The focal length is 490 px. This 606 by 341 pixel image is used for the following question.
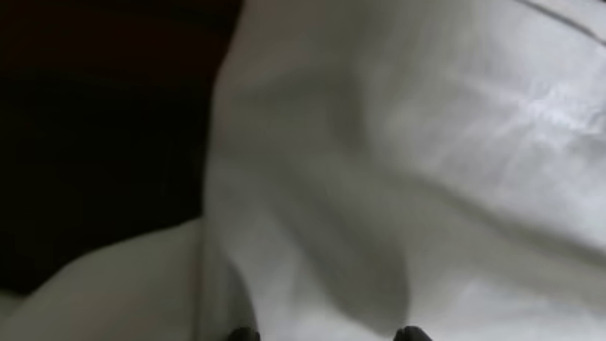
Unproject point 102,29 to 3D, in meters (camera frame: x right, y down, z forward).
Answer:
(-0.032, -0.023, 0.080)

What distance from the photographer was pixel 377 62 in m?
0.09

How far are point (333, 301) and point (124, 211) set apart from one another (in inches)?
1.72

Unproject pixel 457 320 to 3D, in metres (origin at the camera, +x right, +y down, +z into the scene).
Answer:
(0.035, 0.034, 0.110)

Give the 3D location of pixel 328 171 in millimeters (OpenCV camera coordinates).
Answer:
(5, 0, 95)

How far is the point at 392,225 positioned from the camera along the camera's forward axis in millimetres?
100

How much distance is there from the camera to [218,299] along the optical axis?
0.302ft

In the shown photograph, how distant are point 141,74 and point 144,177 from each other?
0.060ft

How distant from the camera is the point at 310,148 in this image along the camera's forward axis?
94 mm

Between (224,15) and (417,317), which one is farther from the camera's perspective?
(417,317)

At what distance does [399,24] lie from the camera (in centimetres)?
9.3

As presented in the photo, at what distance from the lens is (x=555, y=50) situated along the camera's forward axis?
0.10 meters

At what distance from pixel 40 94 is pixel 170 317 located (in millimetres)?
44

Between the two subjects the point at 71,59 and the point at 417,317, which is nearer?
the point at 71,59

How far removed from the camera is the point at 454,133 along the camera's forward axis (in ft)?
0.34

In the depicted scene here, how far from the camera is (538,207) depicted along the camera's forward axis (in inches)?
4.46

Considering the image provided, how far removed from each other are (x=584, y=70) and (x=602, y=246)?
0.151ft

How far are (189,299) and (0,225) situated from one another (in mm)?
34

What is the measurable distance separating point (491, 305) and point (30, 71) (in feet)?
0.34

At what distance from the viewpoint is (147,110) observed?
3.40 inches

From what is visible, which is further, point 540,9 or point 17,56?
point 540,9
